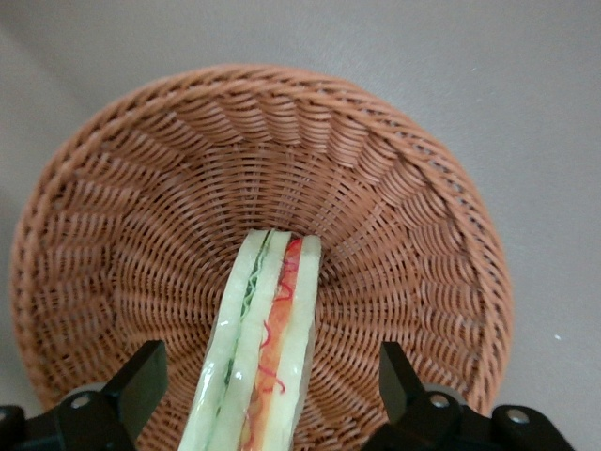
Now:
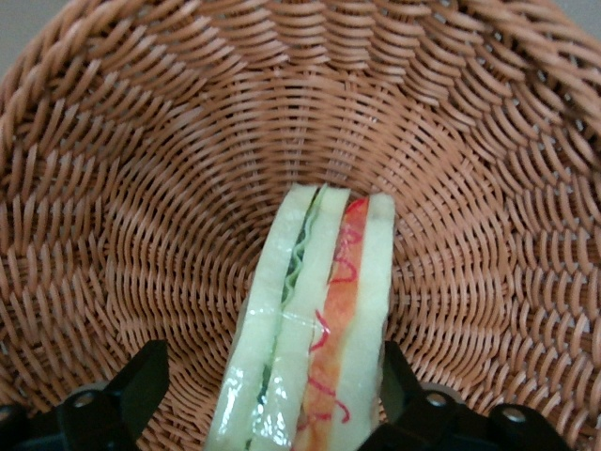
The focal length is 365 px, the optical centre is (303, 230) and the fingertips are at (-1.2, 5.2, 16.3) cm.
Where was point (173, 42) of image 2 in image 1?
[159, 137]
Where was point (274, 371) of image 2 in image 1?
[235, 362]
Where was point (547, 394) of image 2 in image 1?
[444, 372]
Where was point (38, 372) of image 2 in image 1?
[67, 376]
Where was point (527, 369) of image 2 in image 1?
[432, 356]
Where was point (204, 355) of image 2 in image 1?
[192, 359]
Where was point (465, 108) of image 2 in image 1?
[369, 171]
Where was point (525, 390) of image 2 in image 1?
[430, 371]
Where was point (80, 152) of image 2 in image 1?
[94, 212]
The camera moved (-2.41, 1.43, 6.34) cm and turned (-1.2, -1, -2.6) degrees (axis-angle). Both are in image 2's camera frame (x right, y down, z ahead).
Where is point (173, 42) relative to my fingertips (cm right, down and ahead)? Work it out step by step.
Same point in image 1: (159, 137)
Lens distortion: small
Without the rotation = (159, 137) rotated by (1.2, 1, 2.6) degrees = (170, 123)
Shift in y = 123 - 42 = 81 px
Pixels from centre = 123 - 230 = -107 px
Depth = (focal length × move down - pixels from centre × move ahead) / shift = (365 × 1.43 - (-107) × 6.34) / 81 = (521.95 - (-678.38)) / 81 = 1200.33 / 81 = 14.8 cm
Right of the camera = (x - centre x) × depth / focal length = (173 - 303) × 14.8 / 365 = -5.3 cm
Down from the camera = (y - centre y) × depth / focal length = (42 - 230) × 14.8 / 365 = -7.6 cm
Offset = (right, down, depth) - fingertips = (-5.3, -7.6, 14.8) - (-1.2, 5.2, 16.3) = (-4.1, -12.8, -1.5) cm
Between the fingers? no
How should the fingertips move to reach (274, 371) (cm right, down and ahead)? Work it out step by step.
Same point in image 1: (235, 362)
Lens distortion: small
Without the rotation = (235, 362) rotated by (1.2, 1, 2.6) degrees = (236, 350)
Shift in x = 236 - 274 = -38 px
Pixels from centre = 236 - 303 = -67 px
Depth = (focal length × move right - pixels from centre × move ahead) / shift = (365 × (-2.41) - (-67) × 6.34) / (-38) = (-879.65 - (-424.78)) / (-38) = -454.87 / (-38) = 12.0 cm
Right of the camera = (x - centre x) × depth / focal length = (274 - 303) × 12.0 / 365 = -1.0 cm
Down from the camera = (y - centre y) × depth / focal length = (371 - 230) × 12.0 / 365 = 4.6 cm
Offset = (right, down, depth) - fingertips = (-1.0, 4.6, 12.0) - (-1.2, 5.2, 16.3) = (0.2, -0.6, -4.3) cm
Between the fingers? maybe
